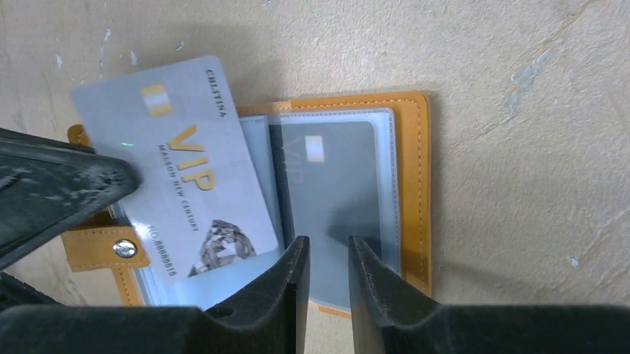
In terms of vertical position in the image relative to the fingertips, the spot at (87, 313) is further down.
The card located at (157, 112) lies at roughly 5 inches from the camera.
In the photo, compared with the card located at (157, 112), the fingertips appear lower.
